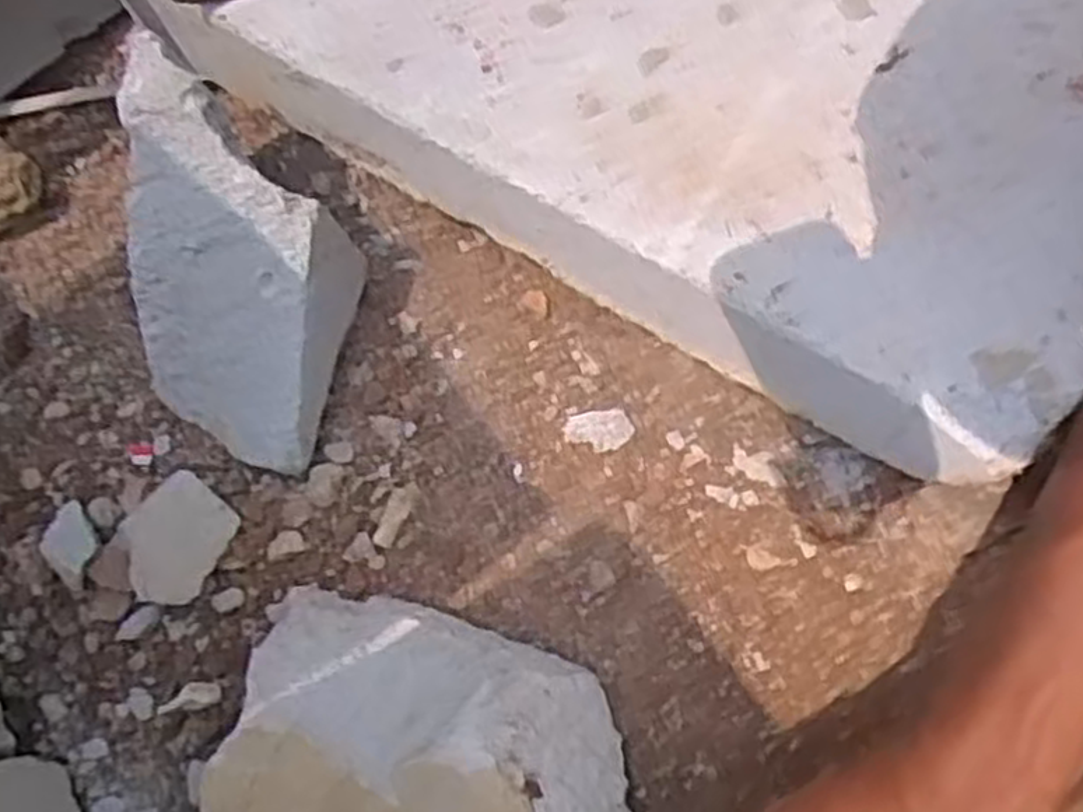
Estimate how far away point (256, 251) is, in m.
0.37
